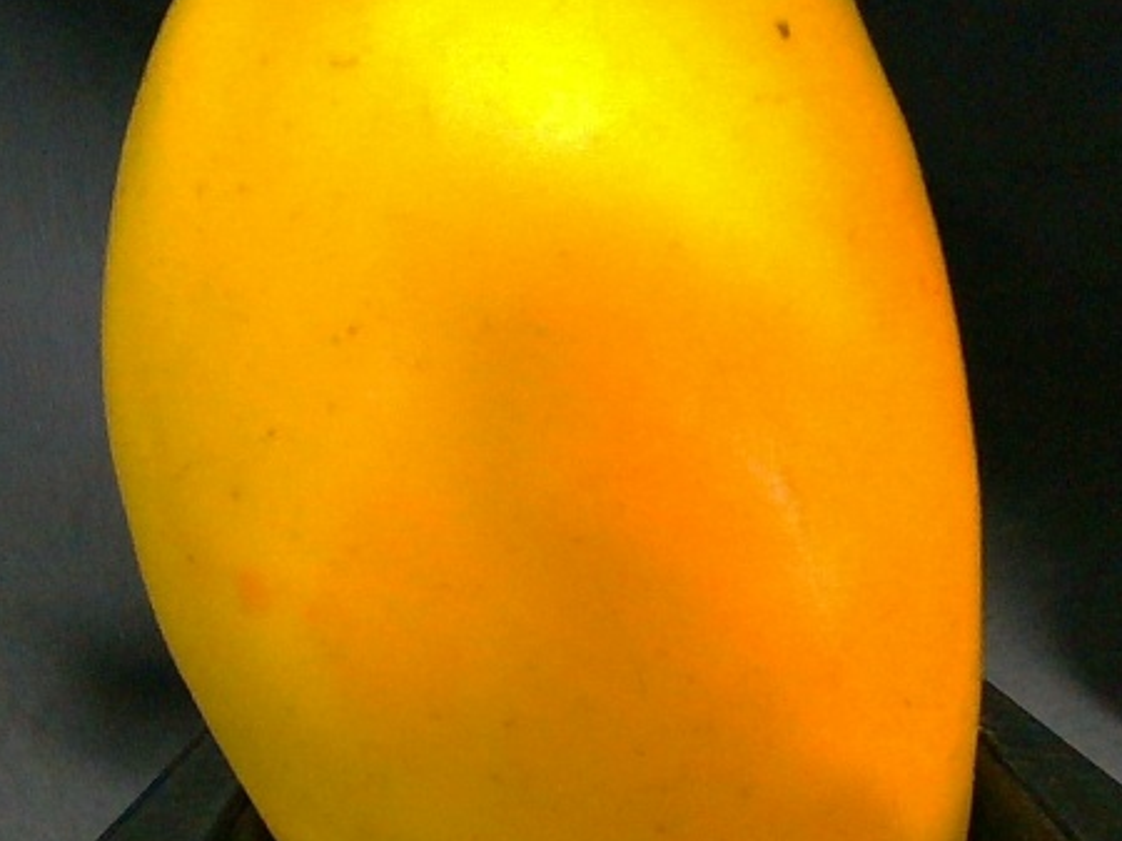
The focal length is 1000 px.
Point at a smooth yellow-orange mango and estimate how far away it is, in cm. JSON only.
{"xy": [549, 452], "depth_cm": 5.9}
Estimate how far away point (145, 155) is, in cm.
6.7
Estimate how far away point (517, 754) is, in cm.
6.1
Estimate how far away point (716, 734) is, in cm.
6.1
